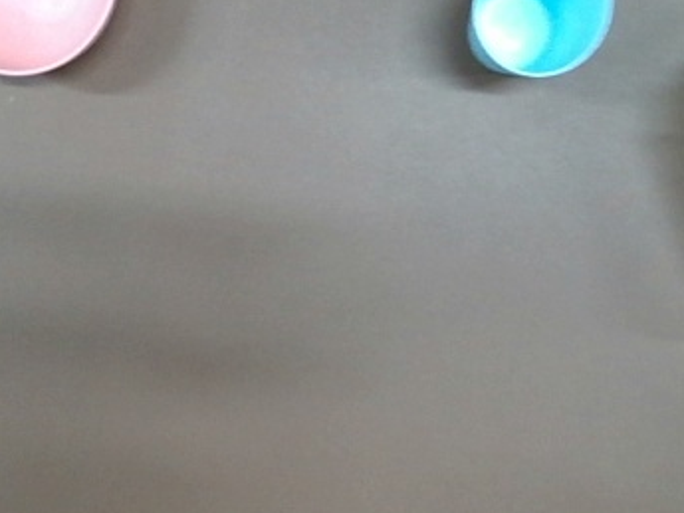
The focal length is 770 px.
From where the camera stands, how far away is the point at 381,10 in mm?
533

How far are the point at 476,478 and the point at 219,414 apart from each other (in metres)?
0.20

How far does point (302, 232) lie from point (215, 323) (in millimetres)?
93

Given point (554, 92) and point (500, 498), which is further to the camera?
point (500, 498)

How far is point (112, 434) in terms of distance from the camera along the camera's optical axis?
1.865ft

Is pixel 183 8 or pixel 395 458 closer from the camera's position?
pixel 183 8

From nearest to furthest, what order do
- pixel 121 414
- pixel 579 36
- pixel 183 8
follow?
1. pixel 579 36
2. pixel 183 8
3. pixel 121 414

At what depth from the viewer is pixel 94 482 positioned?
1.881ft

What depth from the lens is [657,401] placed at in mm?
566

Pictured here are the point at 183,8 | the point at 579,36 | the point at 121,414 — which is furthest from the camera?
the point at 121,414

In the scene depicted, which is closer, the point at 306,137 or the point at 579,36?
the point at 579,36

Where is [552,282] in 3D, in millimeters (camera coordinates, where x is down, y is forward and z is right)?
(19, 555, 148)

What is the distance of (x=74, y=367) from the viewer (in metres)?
0.56

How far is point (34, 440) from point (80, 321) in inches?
4.08

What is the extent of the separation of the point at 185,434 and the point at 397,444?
160 millimetres

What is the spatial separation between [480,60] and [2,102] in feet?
1.10

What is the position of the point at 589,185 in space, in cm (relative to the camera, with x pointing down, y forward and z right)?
(-4.8, 54.8, 17.0)

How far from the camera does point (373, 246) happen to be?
55.2 cm

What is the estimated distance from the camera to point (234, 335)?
0.56 m

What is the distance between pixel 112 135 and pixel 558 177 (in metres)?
0.31

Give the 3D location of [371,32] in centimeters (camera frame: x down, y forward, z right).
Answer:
(-15.1, 53.5, 1.9)

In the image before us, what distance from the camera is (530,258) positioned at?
1.816 ft

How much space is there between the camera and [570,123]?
543 mm
